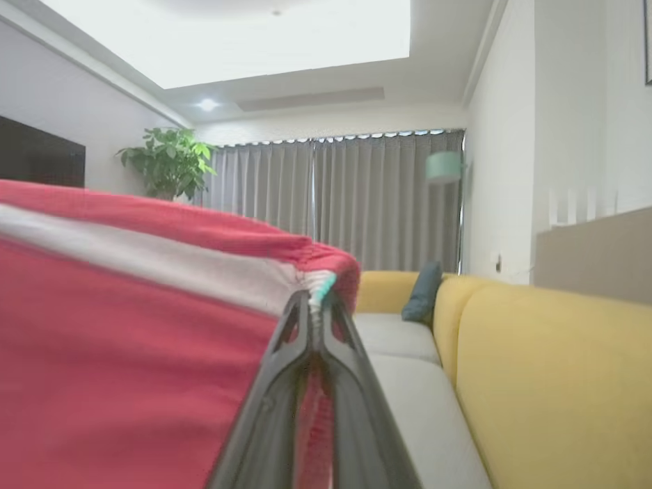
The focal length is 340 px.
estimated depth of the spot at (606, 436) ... 0.35 m
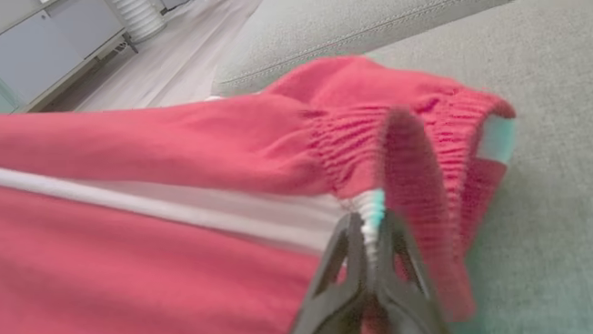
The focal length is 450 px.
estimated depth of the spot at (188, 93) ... 1.94 m
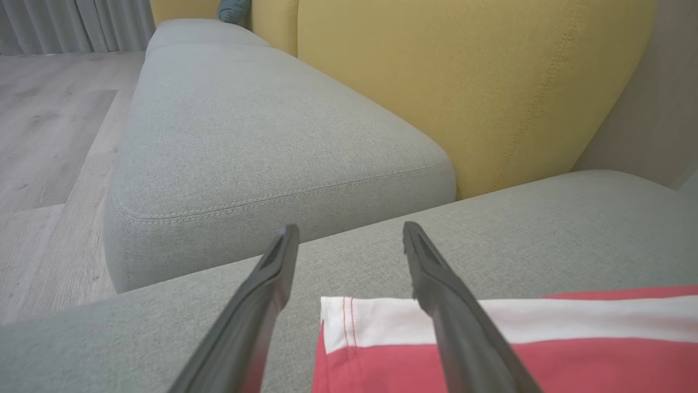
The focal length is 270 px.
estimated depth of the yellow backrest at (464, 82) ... 0.51 m
